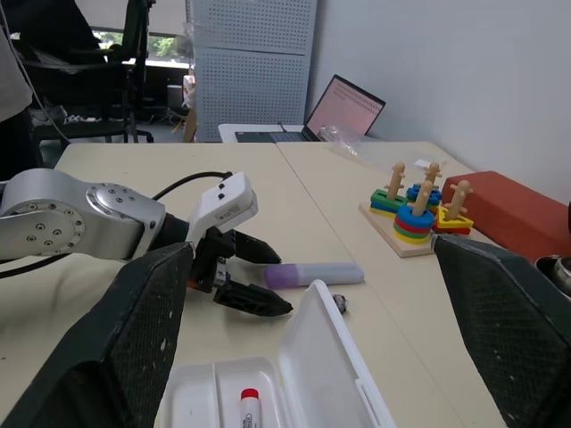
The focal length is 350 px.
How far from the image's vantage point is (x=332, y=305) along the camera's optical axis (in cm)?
23.8

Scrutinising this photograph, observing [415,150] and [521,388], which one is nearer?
[521,388]

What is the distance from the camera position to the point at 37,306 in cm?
32.4

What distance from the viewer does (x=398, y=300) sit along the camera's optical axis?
1.289 feet

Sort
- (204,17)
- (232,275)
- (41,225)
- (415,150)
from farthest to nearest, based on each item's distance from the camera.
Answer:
(204,17), (415,150), (232,275), (41,225)

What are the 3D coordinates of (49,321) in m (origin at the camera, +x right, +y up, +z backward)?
(-0.208, -0.095, -0.311)

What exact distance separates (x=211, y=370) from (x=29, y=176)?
0.210m

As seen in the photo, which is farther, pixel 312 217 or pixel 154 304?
pixel 312 217

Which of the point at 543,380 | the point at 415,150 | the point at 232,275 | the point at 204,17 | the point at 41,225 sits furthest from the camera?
the point at 204,17

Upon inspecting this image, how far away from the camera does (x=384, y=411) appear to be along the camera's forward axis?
0.575ft

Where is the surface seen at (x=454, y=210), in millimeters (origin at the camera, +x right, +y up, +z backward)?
(240, 6, -487)

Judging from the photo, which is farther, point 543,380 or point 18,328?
point 18,328

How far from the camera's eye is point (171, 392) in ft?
0.900

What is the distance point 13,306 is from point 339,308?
0.307 metres

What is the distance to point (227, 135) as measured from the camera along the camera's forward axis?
1.189 meters

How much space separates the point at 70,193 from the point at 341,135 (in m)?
0.637

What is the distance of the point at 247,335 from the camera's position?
0.329m

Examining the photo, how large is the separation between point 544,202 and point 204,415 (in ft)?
1.850

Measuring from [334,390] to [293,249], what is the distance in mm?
242

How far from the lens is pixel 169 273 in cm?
8.5

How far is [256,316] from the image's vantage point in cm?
34.9

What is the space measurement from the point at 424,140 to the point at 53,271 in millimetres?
861

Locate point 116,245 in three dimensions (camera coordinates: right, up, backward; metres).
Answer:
(-0.143, -0.026, -0.303)
